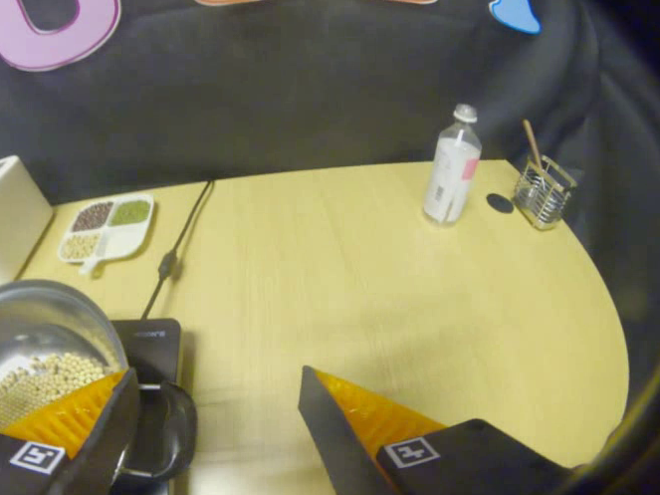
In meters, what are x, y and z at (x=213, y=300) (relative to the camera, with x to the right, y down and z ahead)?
(-0.140, 0.075, 0.367)

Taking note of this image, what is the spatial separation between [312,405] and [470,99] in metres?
0.614

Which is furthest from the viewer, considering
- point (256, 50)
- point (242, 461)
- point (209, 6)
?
point (256, 50)

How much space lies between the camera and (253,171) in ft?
1.800

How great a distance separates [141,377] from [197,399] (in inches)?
2.84

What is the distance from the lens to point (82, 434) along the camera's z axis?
0.063m

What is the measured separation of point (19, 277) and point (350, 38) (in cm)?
68.6

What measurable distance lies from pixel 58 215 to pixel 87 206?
0.277 ft

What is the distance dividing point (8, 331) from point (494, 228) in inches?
27.04

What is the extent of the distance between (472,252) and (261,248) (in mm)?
315

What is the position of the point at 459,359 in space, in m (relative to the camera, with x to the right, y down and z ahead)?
(0.162, 0.140, 0.333)

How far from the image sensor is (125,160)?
1.463 ft

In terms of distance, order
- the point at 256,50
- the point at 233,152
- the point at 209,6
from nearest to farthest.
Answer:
1. the point at 209,6
2. the point at 256,50
3. the point at 233,152

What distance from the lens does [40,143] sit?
13.83 inches

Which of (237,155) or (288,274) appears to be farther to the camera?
(237,155)

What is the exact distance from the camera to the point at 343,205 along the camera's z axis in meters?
0.512

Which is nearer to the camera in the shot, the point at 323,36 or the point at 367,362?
the point at 367,362

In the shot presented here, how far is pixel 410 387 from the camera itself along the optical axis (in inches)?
12.11

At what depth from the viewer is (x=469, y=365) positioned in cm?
32.8

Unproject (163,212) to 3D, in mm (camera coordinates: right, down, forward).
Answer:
(-271, -67, 473)

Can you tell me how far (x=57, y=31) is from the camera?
0.731ft

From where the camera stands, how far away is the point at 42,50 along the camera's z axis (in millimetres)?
233
